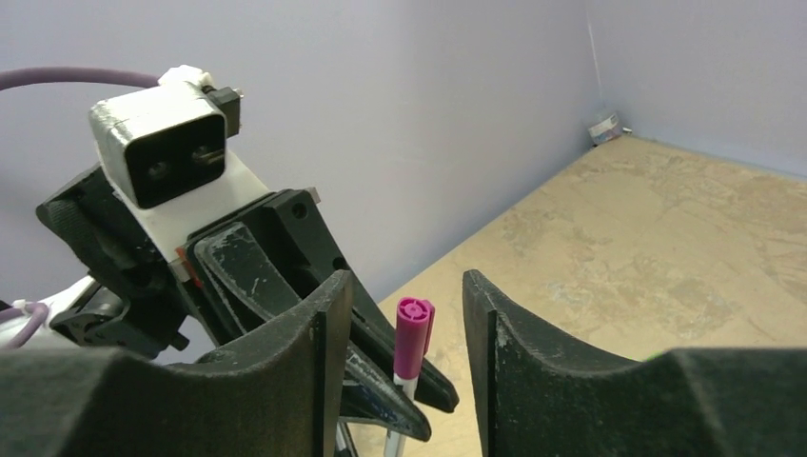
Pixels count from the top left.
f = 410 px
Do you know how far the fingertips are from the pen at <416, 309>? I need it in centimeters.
1.4
